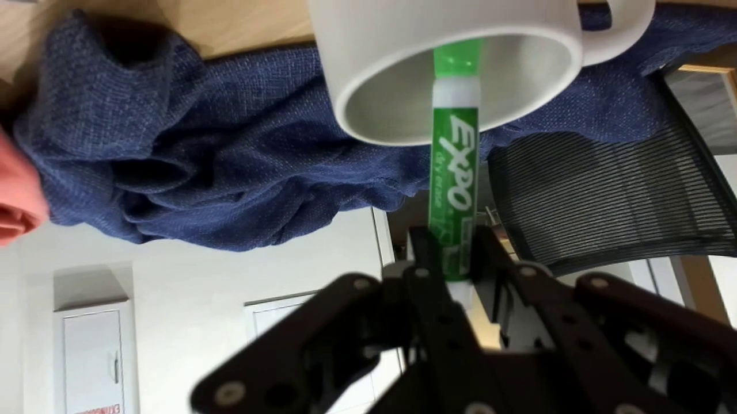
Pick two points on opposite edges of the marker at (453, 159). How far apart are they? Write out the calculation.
Physical span ≈ 1.7 cm
Opposite edges: (430, 159), (477, 160)
Apparent span = sqrt((477 - 430)^2 + (160 - 159)^2) = 47 px
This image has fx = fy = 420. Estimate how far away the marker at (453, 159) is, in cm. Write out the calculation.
Depth = focal length * physical span / apparent span = 420 * 1.7 / 47 = 15.2 cm
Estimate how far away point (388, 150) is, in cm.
38.4
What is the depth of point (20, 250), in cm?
235.2
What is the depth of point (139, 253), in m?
2.535
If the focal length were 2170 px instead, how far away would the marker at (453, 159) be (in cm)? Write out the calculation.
Depth = focal length * physical span / apparent span = 2170 * 1.7 / 47 = 78.5 cm
